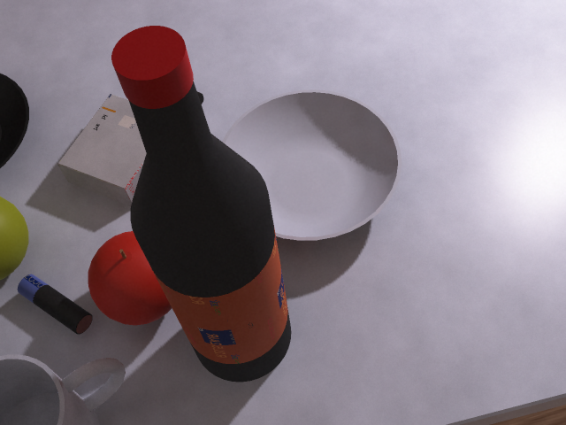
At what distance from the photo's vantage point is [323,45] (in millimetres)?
684

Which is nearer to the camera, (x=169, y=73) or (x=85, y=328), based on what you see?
(x=169, y=73)

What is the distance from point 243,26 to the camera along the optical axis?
70.7cm

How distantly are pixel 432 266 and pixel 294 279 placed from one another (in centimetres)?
11.1

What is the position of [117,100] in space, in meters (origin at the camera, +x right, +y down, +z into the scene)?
(-0.151, -0.102, 0.626)

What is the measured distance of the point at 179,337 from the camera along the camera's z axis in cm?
53.2

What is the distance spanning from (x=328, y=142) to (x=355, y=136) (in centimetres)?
2.5

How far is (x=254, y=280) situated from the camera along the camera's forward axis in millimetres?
388

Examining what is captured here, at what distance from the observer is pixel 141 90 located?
0.272 m

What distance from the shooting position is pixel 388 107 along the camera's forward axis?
636mm

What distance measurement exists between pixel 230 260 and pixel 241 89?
1.109 feet

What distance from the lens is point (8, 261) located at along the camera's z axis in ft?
1.765

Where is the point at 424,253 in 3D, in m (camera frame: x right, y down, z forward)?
(0.115, 0.033, 0.554)

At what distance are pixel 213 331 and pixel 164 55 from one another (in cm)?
20.5

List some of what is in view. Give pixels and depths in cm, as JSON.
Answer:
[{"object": "bottle", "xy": [202, 216], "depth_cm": 33.5}, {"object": "mug", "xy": [40, 393], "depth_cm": 51.1}]

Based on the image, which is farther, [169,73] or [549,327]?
[549,327]

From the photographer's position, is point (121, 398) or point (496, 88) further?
point (496, 88)

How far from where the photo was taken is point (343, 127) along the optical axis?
0.609m
